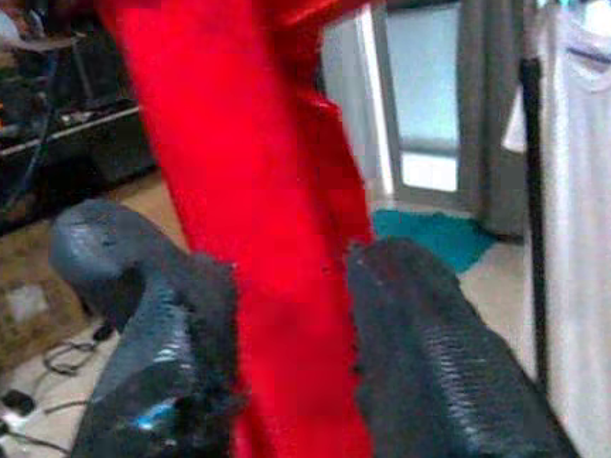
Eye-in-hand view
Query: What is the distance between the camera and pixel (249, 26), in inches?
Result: 6.6 inches
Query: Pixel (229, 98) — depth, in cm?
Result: 17.7 centimeters
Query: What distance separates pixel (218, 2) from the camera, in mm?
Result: 170 millimeters
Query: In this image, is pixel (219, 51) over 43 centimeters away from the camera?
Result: nope
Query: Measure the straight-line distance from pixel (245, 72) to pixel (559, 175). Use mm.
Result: 791 millimeters
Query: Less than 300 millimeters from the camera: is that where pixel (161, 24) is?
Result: yep
